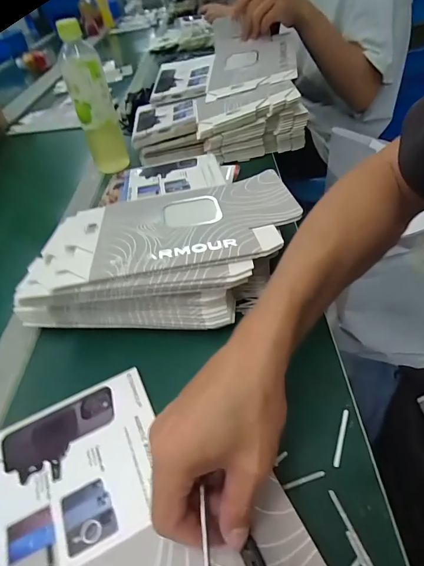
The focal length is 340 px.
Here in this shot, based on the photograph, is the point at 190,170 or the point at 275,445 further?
the point at 190,170

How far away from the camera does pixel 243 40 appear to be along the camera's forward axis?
647 mm

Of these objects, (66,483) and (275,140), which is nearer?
(66,483)

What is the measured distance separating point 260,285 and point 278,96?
33.7 cm

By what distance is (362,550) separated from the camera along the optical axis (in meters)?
0.21

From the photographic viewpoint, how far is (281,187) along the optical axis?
40.2cm

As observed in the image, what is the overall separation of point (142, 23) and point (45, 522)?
168.5 cm

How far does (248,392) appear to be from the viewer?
0.20 m

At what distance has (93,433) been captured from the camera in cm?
27.6

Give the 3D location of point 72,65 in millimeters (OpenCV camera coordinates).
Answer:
(-191, -297, 463)

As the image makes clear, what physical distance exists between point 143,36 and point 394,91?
3.486 feet

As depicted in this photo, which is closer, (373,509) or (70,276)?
(373,509)

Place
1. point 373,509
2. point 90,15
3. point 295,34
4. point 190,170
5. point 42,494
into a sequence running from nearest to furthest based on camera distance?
1. point 373,509
2. point 42,494
3. point 190,170
4. point 295,34
5. point 90,15

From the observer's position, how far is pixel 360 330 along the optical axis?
2.582 ft

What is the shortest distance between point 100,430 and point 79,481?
0.04 metres

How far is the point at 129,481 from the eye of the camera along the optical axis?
9.78 inches

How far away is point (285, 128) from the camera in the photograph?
1.792ft

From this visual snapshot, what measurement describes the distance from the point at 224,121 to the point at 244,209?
22.3cm

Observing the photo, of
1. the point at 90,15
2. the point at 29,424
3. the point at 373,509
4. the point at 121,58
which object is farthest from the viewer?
the point at 121,58

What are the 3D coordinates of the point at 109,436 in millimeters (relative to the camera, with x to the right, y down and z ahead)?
(-83, 123, 273)

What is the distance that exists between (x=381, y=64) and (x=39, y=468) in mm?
886

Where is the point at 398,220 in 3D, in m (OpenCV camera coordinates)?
(0.161, -0.054, 0.293)

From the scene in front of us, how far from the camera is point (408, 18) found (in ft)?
2.28
